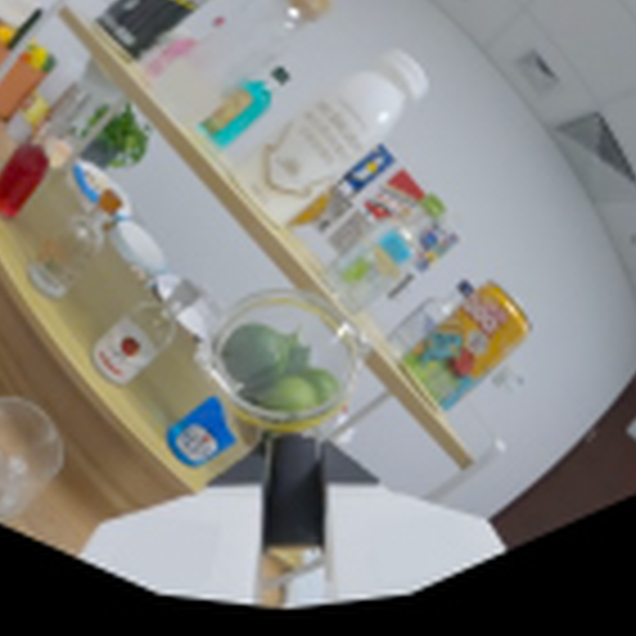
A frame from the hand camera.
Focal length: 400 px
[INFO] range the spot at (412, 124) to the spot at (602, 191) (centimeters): 129.4
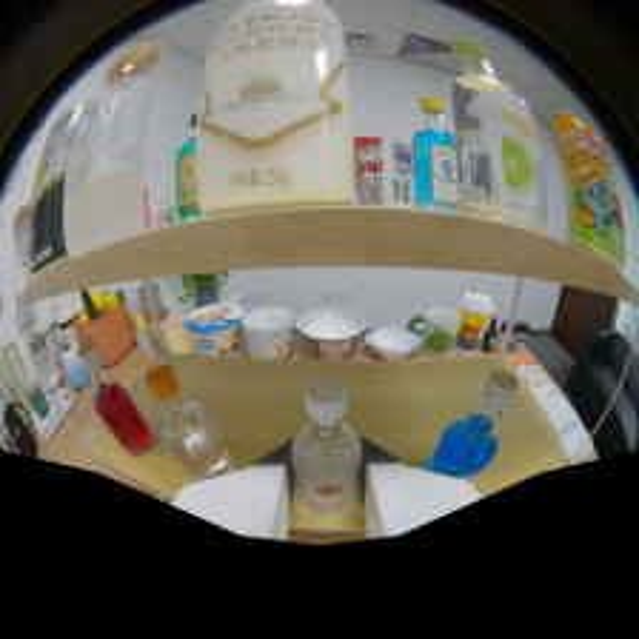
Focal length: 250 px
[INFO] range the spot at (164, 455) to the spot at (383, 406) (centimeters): 20.6
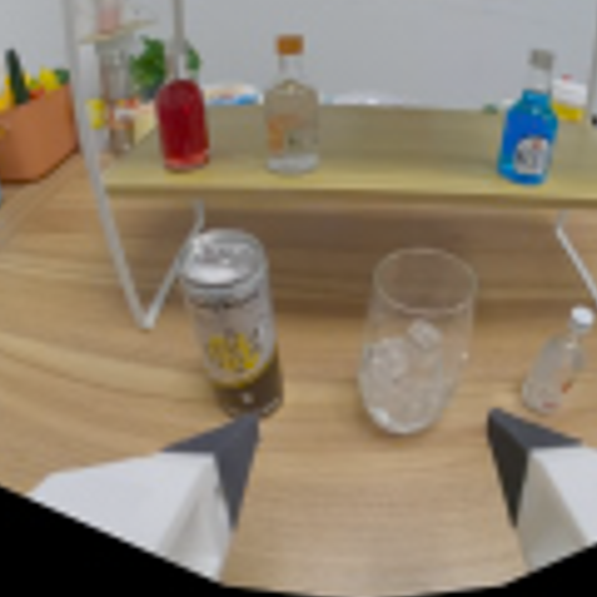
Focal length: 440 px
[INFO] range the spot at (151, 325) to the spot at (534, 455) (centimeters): 38.5
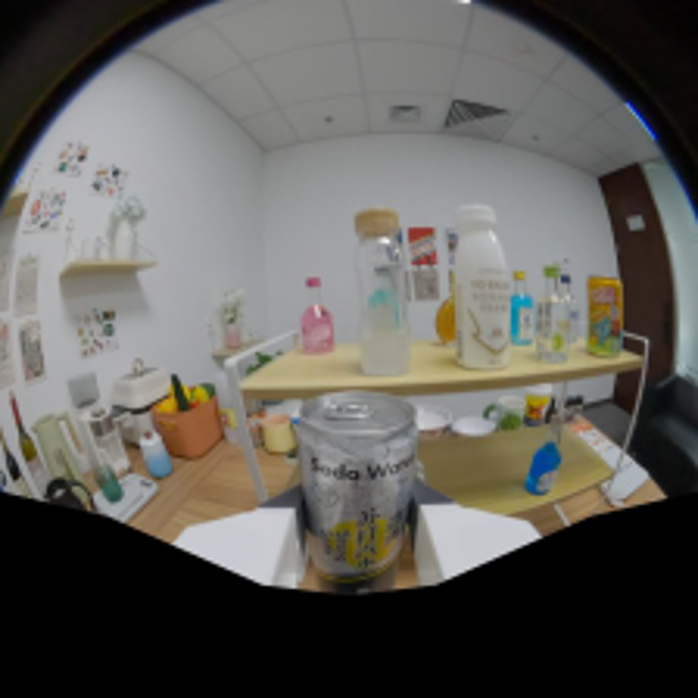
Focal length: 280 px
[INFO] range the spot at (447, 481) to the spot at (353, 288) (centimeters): 181.1
